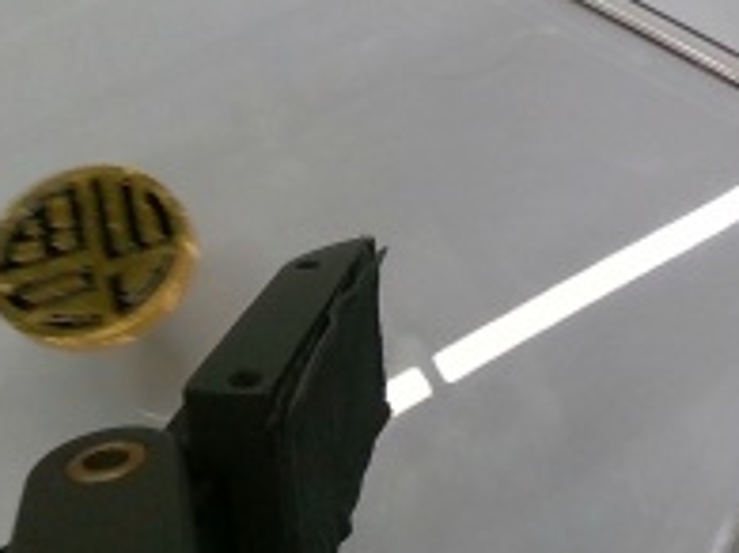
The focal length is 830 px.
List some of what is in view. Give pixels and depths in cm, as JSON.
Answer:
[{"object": "round gold sticker", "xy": [89, 255], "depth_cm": 14.7}]

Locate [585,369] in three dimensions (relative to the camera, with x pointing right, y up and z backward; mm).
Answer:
(44, -19, -163)

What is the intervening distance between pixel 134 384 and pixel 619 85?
0.125 meters

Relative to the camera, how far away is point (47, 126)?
203 millimetres

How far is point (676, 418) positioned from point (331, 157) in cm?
9.4

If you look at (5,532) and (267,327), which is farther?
(5,532)

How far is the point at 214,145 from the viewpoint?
19.5 centimetres

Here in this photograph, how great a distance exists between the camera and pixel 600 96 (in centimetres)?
18.8

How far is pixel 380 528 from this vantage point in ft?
0.516

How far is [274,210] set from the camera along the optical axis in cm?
18.7

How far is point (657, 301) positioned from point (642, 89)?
5.5 cm

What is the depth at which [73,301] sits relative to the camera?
0.475ft

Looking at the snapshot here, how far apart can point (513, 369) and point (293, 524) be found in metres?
0.099

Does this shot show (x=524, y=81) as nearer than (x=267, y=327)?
No

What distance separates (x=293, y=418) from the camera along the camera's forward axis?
0.073 m

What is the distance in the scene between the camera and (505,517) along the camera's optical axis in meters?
0.154

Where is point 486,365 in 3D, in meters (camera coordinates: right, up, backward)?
(0.024, -0.018, -0.166)
